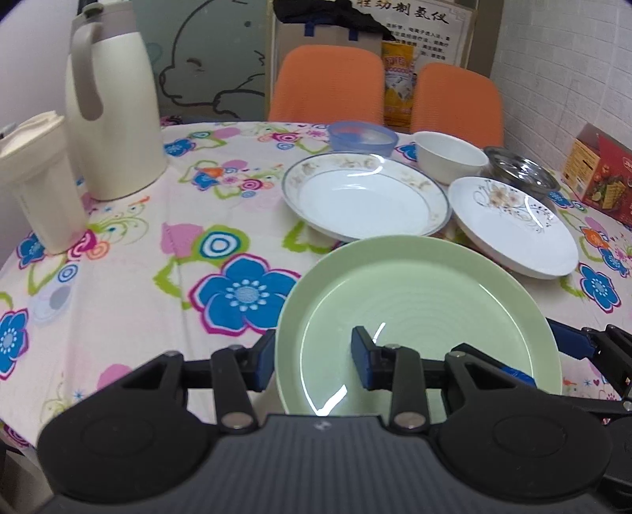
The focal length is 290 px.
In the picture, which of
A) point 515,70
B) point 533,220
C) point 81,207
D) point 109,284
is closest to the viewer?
point 109,284

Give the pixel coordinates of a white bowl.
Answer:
[450,156]

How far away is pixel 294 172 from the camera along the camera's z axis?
306mm

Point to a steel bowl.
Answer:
(521, 172)

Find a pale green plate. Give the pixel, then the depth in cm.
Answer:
[419, 316], 17.9 cm

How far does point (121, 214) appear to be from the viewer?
10.93 inches

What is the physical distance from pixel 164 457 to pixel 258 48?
5.040ft

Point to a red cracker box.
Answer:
[600, 178]

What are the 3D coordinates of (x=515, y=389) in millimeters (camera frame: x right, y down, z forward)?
(52, 35, 63)

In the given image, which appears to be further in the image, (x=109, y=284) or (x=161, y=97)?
(x=161, y=97)

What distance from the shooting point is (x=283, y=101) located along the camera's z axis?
0.829 metres

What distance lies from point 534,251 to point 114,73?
0.521 m

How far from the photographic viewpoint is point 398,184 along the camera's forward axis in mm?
336

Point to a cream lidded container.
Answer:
[40,186]

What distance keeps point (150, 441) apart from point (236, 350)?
0.058 metres

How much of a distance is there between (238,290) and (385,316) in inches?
4.43

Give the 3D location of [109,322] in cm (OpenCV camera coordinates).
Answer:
(-17.0, 4.6, 18.1)

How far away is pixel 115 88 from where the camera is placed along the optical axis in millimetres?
215

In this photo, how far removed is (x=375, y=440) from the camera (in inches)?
2.09

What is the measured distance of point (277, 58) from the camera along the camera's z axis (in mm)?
1007

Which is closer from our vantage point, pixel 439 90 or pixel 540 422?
pixel 540 422

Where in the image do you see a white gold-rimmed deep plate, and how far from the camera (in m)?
(365,196), 0.326 m

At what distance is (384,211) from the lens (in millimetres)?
306
